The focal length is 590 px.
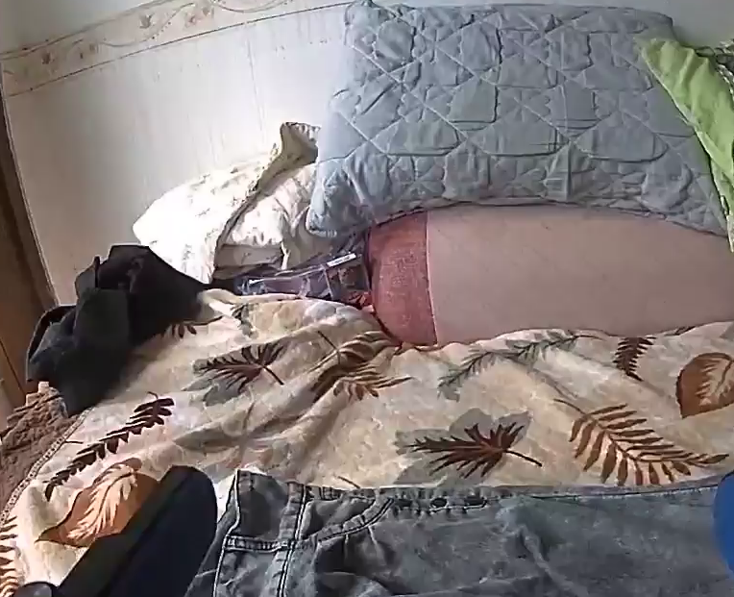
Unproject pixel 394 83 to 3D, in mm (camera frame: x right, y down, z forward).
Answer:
(34, -322, 844)

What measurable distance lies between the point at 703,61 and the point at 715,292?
348 millimetres

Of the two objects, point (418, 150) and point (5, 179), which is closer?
point (418, 150)

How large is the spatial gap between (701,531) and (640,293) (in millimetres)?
423

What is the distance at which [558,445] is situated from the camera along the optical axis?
23.10 inches

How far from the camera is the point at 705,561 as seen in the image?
0.392m

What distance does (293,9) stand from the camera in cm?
100.8

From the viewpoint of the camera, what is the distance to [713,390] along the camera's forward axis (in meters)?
0.610

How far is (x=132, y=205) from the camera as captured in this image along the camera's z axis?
1245mm

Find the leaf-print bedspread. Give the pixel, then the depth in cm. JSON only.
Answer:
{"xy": [369, 392], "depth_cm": 74.2}

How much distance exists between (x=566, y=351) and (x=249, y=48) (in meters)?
0.806

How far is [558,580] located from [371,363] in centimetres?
43.9

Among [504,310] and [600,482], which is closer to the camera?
[600,482]

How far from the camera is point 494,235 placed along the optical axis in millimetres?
817

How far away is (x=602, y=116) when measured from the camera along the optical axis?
73.4 cm

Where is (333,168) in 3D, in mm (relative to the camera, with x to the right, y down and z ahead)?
(-50, -185, 833)

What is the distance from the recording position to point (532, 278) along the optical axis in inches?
31.69
